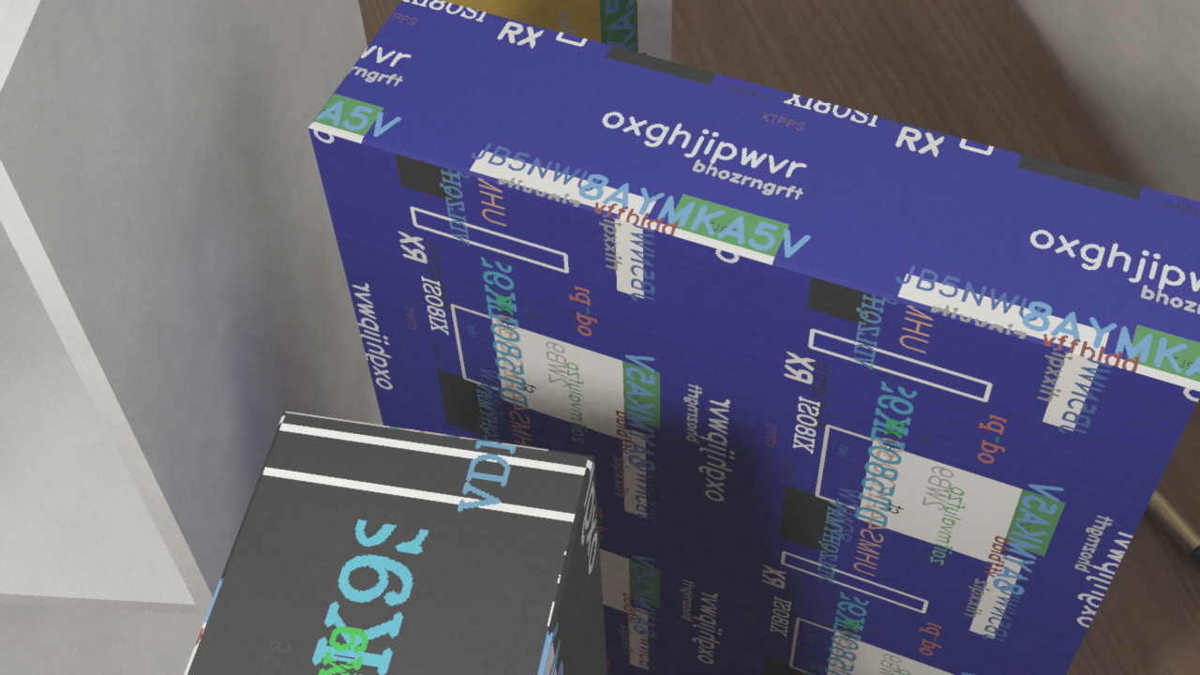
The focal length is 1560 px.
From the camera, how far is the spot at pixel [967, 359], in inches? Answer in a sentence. Its depth is about 13.0 in.
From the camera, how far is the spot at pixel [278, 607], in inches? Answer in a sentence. Its depth is about 10.0 in.
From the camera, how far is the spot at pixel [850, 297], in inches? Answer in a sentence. Its depth is about 13.0 in.
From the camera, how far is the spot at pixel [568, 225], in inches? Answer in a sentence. Its depth is about 13.8 in.
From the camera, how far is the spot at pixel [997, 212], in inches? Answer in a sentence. Its depth is about 13.3 in.
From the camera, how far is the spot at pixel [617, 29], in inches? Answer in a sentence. Its depth is about 24.1 in.
